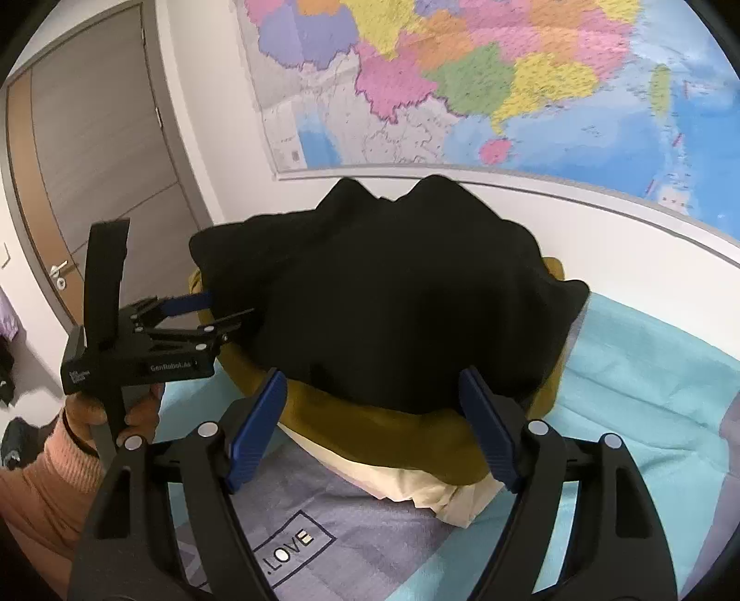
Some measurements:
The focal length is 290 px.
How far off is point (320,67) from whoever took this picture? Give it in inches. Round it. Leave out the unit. 12
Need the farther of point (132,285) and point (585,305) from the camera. point (132,285)
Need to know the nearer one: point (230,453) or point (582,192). point (230,453)
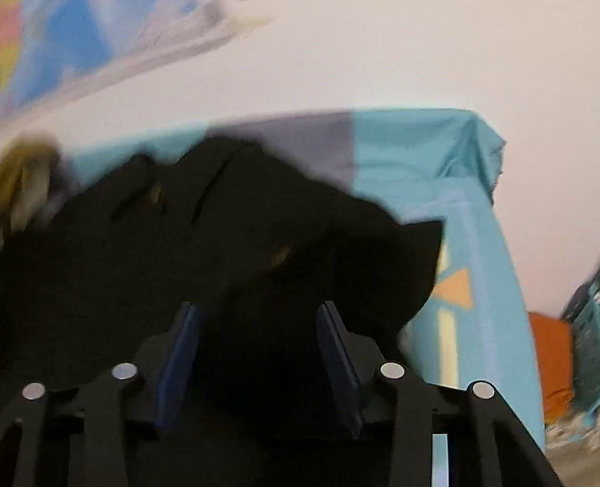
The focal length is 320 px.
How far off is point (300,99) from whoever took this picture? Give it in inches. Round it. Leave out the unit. 13
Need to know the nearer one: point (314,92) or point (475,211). point (475,211)
